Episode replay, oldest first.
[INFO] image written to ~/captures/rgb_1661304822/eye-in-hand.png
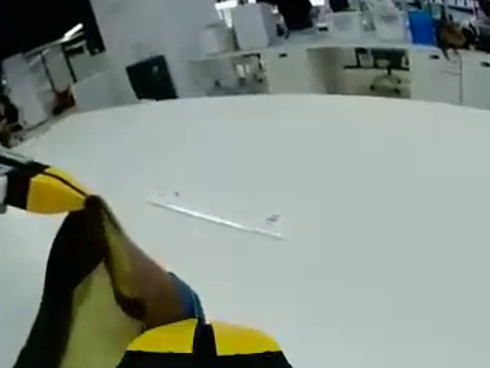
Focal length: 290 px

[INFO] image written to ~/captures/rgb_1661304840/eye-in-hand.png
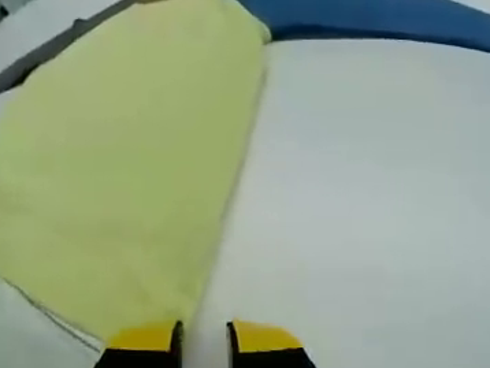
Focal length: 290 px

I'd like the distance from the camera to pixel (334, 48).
about 0.20 m

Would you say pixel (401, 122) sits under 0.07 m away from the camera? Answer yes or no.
no

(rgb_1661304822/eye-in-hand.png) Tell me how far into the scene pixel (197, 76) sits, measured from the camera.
about 2.92 m

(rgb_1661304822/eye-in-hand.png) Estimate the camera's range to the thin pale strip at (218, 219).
about 0.44 m

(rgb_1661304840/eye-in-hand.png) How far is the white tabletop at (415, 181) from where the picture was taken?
about 0.13 m

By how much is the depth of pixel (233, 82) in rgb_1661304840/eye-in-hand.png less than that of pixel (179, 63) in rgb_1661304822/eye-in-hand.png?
2.62 m

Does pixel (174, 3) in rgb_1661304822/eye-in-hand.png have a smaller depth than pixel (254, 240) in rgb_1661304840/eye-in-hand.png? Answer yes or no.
no

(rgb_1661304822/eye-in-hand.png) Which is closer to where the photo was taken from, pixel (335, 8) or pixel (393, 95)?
pixel (393, 95)

